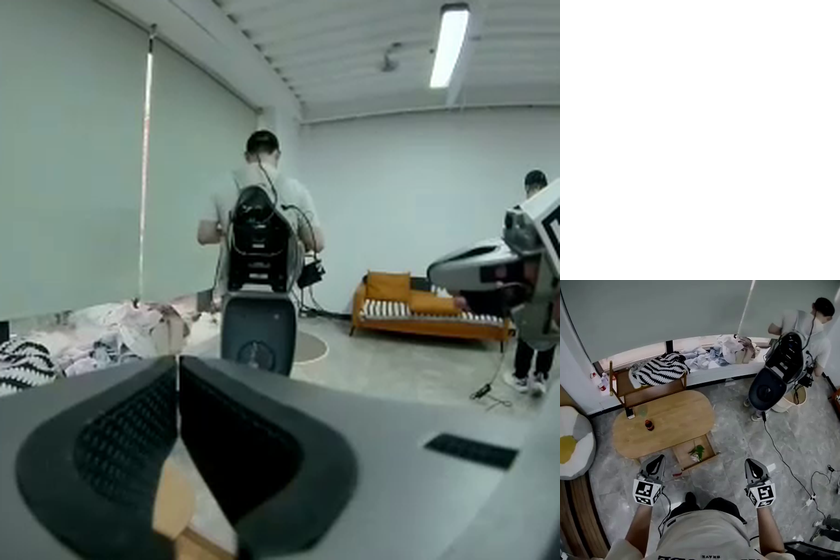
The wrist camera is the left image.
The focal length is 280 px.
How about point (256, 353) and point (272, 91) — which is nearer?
point (256, 353)

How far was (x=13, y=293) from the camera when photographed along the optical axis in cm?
82.7

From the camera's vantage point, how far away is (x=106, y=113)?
42.71 inches

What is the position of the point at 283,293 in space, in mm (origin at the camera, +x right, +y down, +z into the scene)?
(16, 52, 1180)

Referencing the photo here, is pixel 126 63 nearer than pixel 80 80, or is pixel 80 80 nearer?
pixel 80 80

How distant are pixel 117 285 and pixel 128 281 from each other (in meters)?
0.084

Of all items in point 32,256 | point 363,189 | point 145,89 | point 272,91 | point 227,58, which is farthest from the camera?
point 363,189

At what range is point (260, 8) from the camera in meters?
1.530

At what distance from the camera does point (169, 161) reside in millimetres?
1614

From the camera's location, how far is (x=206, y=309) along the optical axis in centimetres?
242.1

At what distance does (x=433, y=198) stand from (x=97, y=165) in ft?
11.673

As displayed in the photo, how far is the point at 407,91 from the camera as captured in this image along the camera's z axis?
2.947m

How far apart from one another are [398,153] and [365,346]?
225.0 centimetres

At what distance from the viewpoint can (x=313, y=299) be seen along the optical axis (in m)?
4.046

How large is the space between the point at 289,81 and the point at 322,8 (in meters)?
1.180

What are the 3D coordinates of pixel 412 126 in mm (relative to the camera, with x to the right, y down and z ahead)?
(1747, -1750, 3214)

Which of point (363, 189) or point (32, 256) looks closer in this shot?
point (32, 256)

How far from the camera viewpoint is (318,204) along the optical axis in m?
3.769

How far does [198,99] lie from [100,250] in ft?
4.736

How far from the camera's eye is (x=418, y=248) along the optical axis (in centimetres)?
349.8

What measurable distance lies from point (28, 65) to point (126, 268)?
118.6 centimetres

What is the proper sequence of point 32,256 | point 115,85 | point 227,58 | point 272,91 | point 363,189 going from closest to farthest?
point 32,256, point 115,85, point 227,58, point 272,91, point 363,189

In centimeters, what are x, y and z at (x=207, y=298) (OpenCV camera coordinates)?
(-60.6, 17.2, 239.9)
